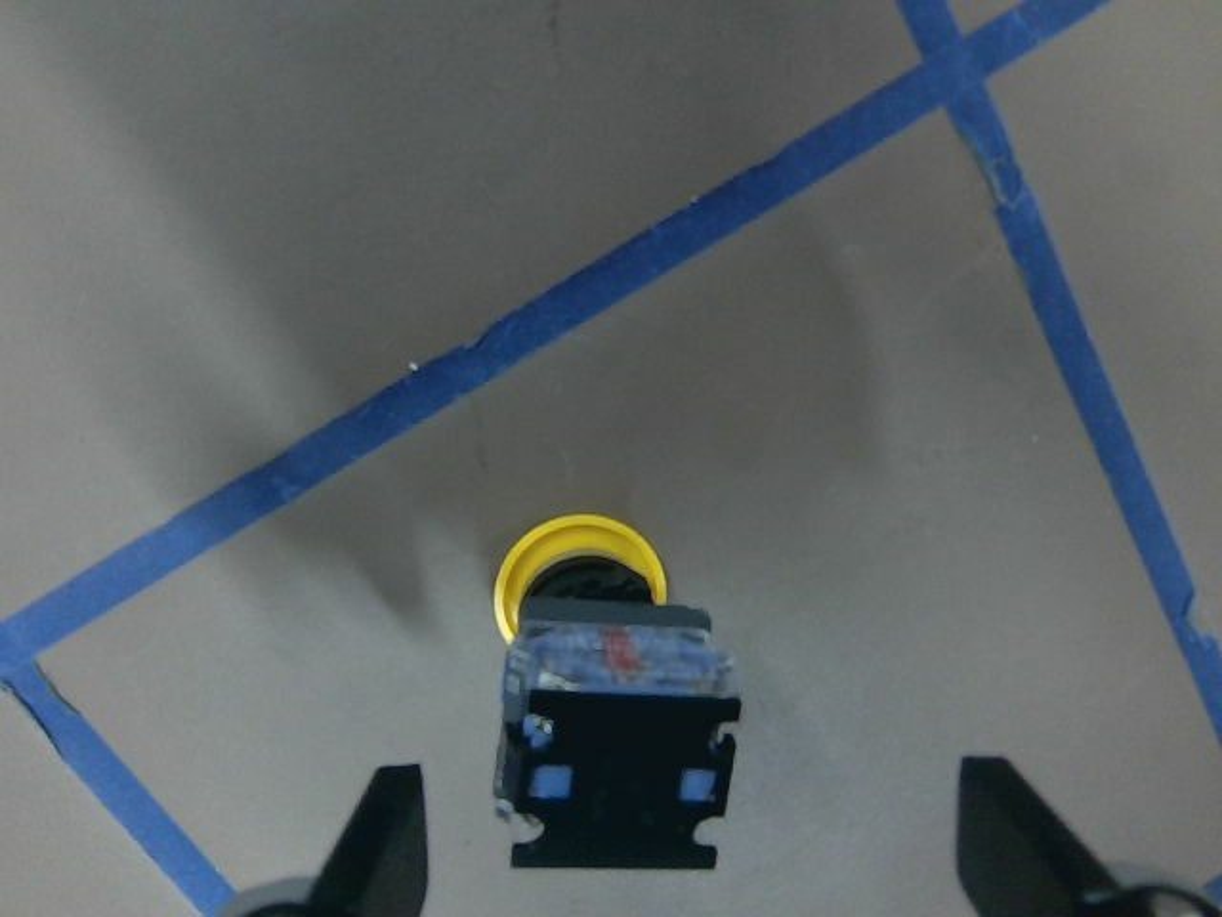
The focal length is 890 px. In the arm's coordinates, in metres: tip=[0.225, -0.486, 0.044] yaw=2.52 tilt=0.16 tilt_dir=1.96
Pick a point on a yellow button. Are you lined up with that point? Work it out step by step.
Yellow button: pixel (585, 575)
Going straight down, the gripper lands at: (684, 779)
Offset right in the picture: about -0.014 m
Offset up in the picture: about 0.030 m
Picture right, in the arm's axes = (cos(yaw), sin(yaw)) = (cos(2.52), sin(2.52)) = (-0.813, 0.582)
Picture up, in the arm's axes = (-sin(yaw), cos(yaw)) = (-0.582, -0.813)
Move = offset right * picture right + offset up * picture up = -0.014 * (-0.813, 0.582) + 0.030 * (-0.582, -0.813) = (-0.006, -0.033) m
Target = tip + move = (0.225, -0.486) + (-0.006, -0.033) = (0.219, -0.519) m
Distance to move = sqrt((-0.006)^2 + (-0.033)^2) = 0.034 m
Lined up (within 0.02 m)? 0.034 >= 0.02, so no
